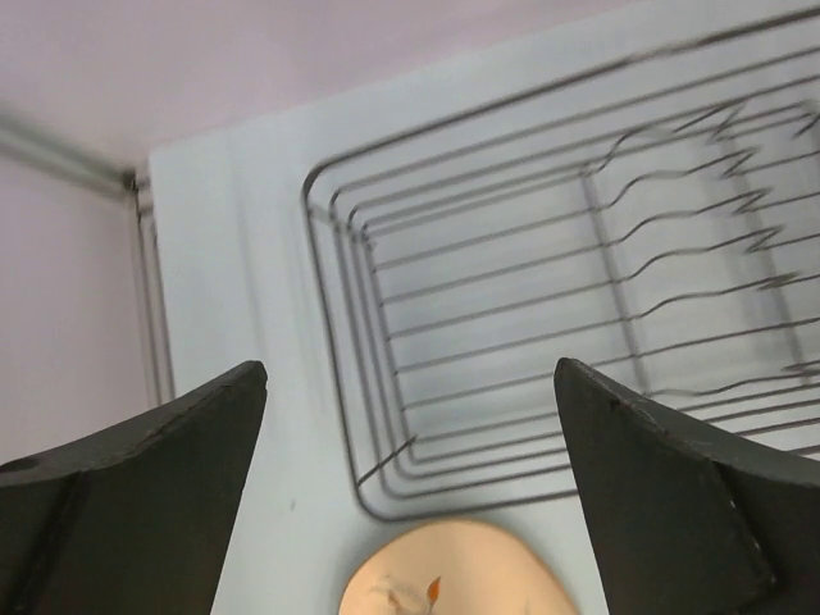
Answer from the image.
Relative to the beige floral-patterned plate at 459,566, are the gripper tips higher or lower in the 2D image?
higher
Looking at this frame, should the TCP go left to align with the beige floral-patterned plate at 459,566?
no
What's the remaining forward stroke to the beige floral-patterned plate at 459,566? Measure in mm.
16 mm
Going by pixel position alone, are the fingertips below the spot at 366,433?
no
